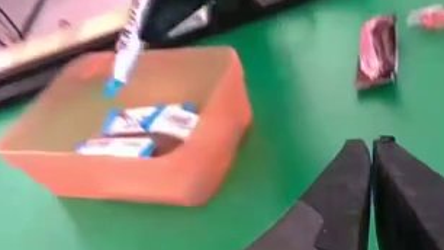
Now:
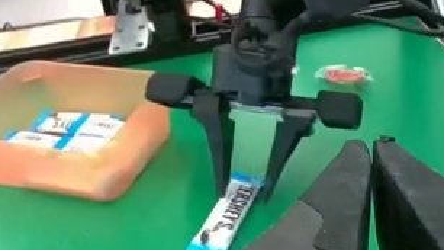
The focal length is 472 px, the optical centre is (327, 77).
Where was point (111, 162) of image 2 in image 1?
[190, 161]
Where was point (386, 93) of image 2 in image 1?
out of view
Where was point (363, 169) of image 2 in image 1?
on the gripper
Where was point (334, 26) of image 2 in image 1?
out of view
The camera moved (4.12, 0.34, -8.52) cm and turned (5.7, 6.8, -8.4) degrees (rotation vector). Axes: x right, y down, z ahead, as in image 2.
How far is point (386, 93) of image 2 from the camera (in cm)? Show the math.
In image 1: out of view, so can't triangulate
Depth by eye ≈ 54.7 cm
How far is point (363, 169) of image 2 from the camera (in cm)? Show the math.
In image 1: it moves with the camera, so can't triangulate
Depth by eye ≈ 8.8 cm
